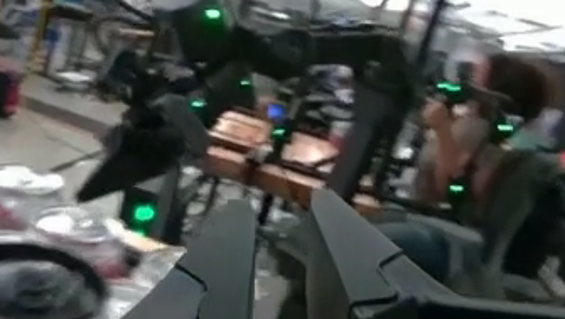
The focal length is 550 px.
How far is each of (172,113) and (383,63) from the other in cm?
36.4

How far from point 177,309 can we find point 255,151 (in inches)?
71.70

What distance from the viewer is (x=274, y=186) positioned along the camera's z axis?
1.767 metres

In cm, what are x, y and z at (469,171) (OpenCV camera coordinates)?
(64.9, 3.8, 204.4)

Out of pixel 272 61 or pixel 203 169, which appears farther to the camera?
pixel 203 169

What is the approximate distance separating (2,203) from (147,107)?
0.601ft

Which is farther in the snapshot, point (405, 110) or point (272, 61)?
point (405, 110)

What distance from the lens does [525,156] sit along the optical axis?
7.265 feet

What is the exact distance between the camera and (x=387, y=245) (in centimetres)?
8.4

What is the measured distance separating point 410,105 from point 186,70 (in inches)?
13.80

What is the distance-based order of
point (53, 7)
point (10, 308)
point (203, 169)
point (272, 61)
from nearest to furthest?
point (10, 308), point (272, 61), point (203, 169), point (53, 7)

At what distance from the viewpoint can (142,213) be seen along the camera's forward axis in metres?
2.225

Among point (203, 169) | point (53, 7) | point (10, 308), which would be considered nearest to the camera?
point (10, 308)

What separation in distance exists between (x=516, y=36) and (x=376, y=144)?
5117mm

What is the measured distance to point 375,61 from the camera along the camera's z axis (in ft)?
2.311

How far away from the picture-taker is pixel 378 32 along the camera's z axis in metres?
0.688

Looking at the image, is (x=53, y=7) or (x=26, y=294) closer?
(x=26, y=294)

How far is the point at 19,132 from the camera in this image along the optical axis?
4.006 meters

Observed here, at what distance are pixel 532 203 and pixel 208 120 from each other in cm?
197.3

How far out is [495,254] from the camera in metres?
2.171

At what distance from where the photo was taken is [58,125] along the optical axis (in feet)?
14.690

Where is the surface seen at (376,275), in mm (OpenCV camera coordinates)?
(13, 17, 82)

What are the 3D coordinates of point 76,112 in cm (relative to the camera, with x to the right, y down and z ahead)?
(-189.2, -43.1, 479.3)
